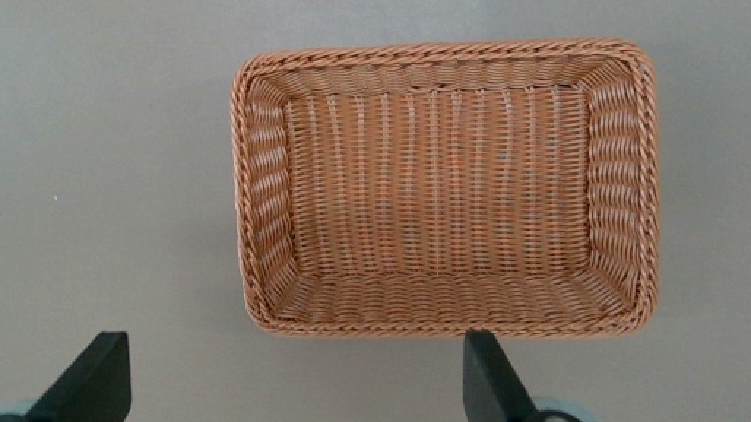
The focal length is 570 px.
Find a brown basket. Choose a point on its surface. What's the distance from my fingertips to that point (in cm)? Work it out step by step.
Where the fingertips would meet: pixel (297, 344), depth ≈ 16.4 cm
Brown basket: pixel (434, 189), depth ≈ 51.7 cm
Forward = object depth − fingertip depth = 51.7 − 16.4 = 35.3 cm
Right of the fingertips ≈ 10.3 cm
Down from the fingertips ≈ -0.9 cm
Distance = √(forward² + right² + down²) = √(35.3² + 10.3² + (-0.9)²) = 36.8 cm
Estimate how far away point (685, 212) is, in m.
0.500
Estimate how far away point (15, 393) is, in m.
0.580
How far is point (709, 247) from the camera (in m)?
0.500
